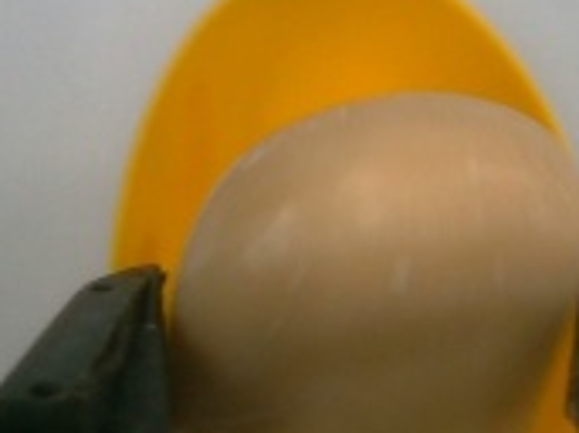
Q1. How far off is the yellow cup-shaped holder at <333, 28> from whoever took this picture, in mm?
A1. 158 millimeters.

Q2. Estimate the camera's range to the spot at pixel <553, 89>. (Unit: mm)
A2. 165 millimeters.

Q3. Give an estimate of the distance between the spot at pixel <106, 343> and the yellow cup-shaped holder at <333, 28>. (Unit: mm)
A3. 103 millimeters.

Q4. what is distance of the spot at pixel <8, 427> to the camera
(Unit: mm)
A4. 63 millimeters.

Q5. 100 millimeters — is the spot at pixel <59, 238> closer than that to the camera?
A5. No.

